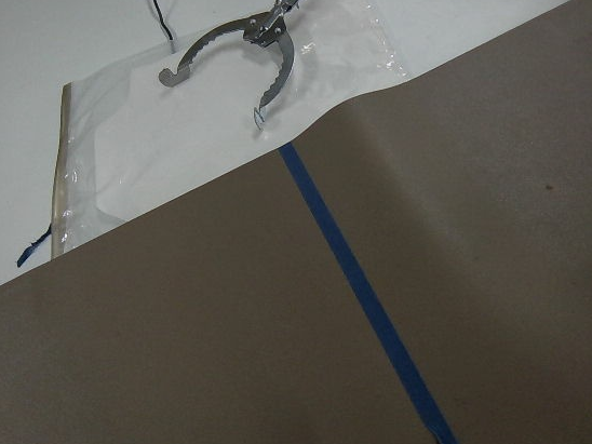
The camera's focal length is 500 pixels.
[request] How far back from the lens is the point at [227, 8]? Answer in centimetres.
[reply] 60.2 cm
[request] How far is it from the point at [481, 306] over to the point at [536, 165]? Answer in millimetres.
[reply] 94 mm
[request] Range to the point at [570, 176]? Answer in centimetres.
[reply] 28.2 cm
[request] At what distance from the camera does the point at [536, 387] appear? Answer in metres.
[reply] 0.236 m
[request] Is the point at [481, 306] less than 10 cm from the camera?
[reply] no
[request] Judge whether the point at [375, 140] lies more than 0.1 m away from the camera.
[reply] yes
